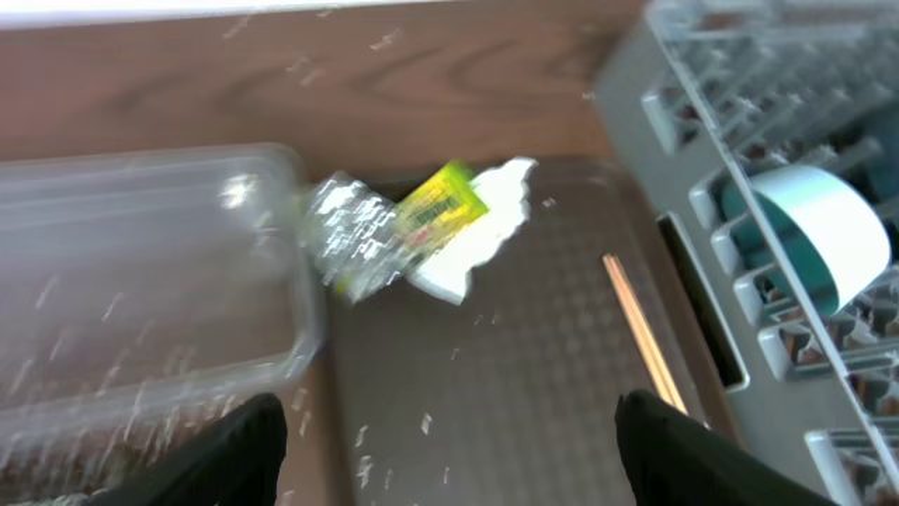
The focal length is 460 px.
Is the light blue cup near (825, 222) less than 100 mm away from the gripper tips or not? True or false? -> False.
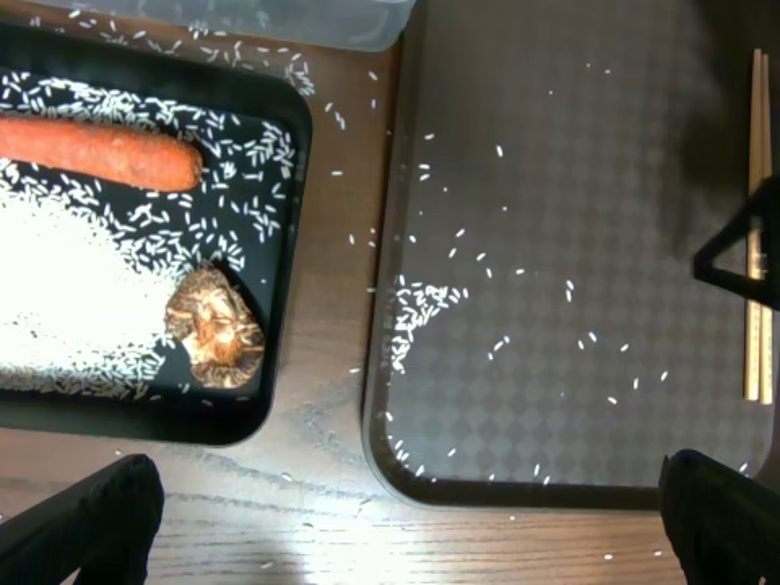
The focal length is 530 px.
Is the carrot near (150, 161) less than 300 mm away from the gripper tips or not? True or false? -> True.
